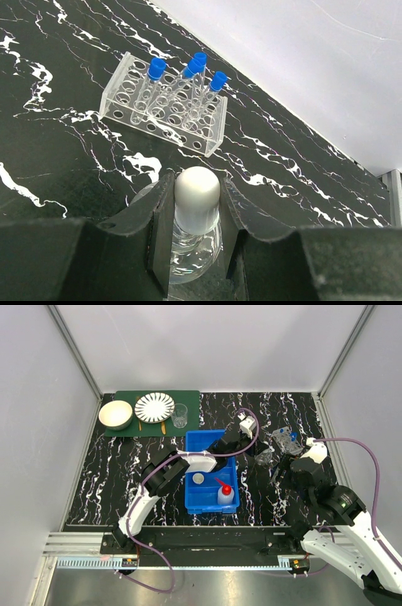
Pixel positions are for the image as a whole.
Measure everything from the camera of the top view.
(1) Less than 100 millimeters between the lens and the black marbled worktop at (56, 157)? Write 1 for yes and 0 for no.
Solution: 0
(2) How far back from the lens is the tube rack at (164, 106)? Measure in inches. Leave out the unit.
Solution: 10.7
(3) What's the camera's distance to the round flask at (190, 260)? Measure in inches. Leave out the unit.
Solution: 6.6
